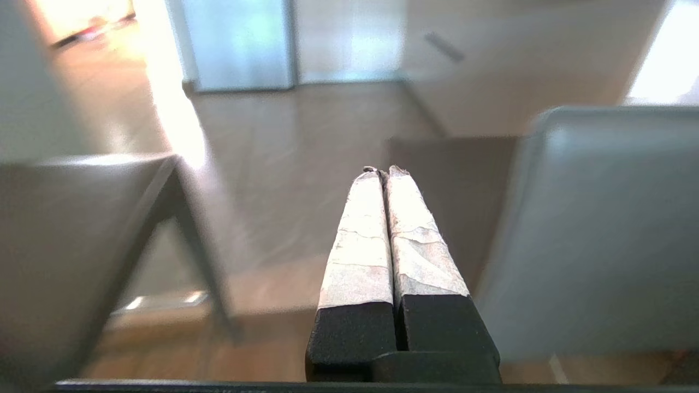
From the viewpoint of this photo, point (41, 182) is 48.0 cm away.
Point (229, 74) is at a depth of 220.1 cm.
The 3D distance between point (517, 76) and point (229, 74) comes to 177.4 cm.
